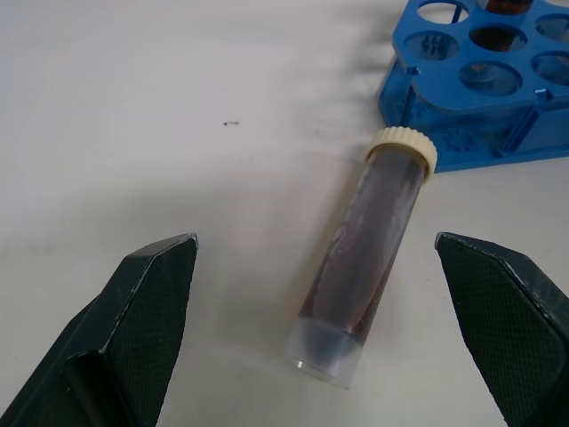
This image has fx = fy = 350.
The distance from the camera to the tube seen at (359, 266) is 5.4 in.
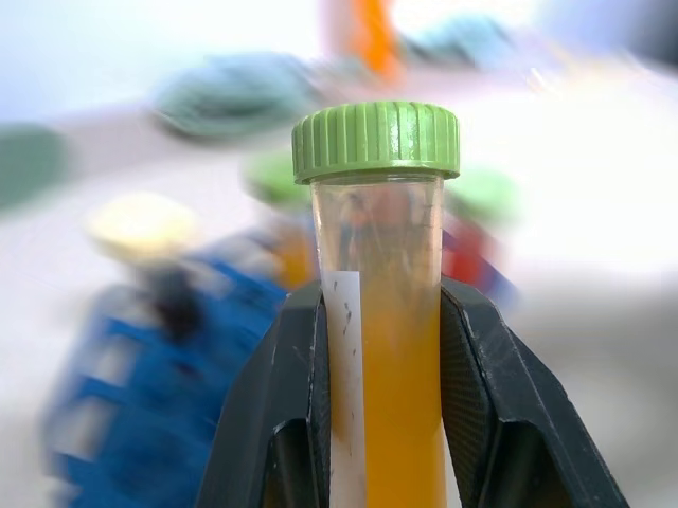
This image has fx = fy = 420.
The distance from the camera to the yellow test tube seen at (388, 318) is 3.1 in.
